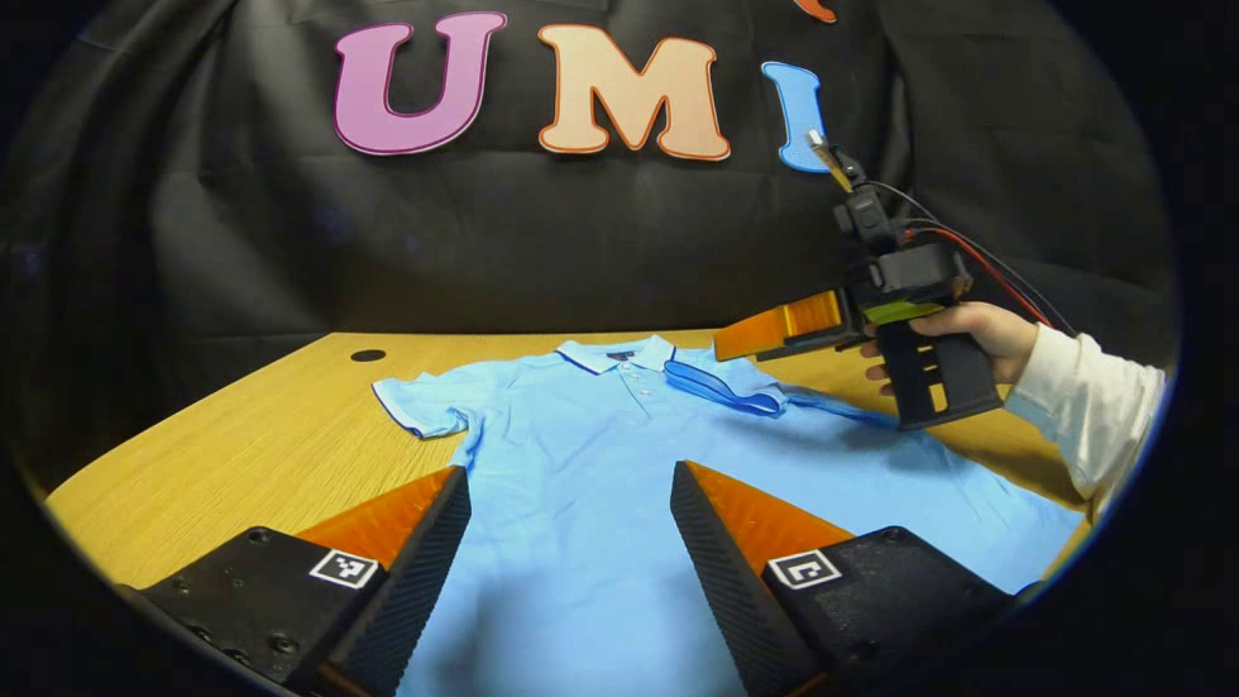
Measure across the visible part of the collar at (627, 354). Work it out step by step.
Physical span ≈ 15.2 cm
Endpoints: (564, 357), (675, 352)
Span in the image = √((675 - 564)² + (357 - 352)²) = 111 px
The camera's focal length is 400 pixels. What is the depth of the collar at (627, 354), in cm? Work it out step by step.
Depth = focal length · physical span / span in the image = 400 · 15.2 / 111 = 54.8 cm
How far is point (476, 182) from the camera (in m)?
0.599
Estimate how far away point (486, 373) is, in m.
0.463
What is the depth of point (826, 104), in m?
0.625
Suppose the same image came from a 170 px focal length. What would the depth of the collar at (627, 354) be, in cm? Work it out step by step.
Depth = focal length · physical span / span in the image = 170 · 15.2 / 111 = 23.3 cm
